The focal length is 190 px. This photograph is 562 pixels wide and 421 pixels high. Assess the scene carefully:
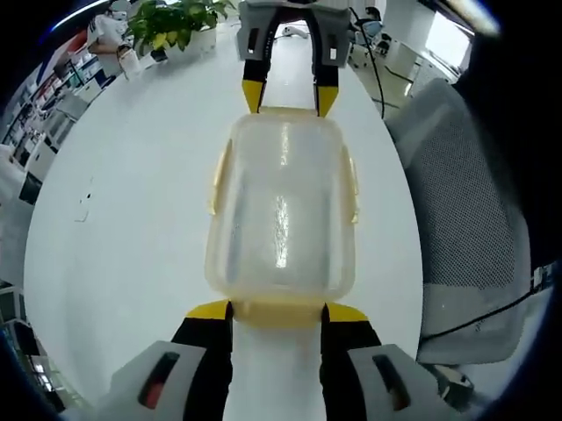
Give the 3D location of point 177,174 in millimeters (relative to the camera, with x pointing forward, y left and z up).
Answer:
(239, 147, 63)

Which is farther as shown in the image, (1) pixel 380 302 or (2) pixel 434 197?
(2) pixel 434 197

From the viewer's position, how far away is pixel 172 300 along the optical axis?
0.178 m

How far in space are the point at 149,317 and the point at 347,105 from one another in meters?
0.487

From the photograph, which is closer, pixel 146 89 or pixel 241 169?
pixel 241 169

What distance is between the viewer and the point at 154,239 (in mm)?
203

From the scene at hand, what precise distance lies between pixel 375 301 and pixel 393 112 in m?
0.349

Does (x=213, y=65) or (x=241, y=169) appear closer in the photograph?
(x=241, y=169)

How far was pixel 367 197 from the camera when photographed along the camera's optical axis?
23.2cm

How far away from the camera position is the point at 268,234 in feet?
0.571

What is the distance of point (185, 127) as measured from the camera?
10.91 inches

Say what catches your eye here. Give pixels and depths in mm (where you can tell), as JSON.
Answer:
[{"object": "potted plant", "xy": [176, 23]}, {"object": "round white table", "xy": [123, 175], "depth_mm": 241}, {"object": "grey mesh chair", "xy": [465, 201]}, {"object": "clear plastic container", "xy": [281, 210]}]

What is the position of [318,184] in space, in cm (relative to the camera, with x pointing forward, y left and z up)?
(19.0, -4.2, 3.4)

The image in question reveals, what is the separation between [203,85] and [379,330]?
22.36 inches

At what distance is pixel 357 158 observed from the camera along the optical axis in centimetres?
25.7

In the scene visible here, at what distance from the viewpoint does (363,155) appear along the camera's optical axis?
260 mm

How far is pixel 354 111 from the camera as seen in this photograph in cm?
30.5

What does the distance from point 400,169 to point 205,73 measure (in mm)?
527
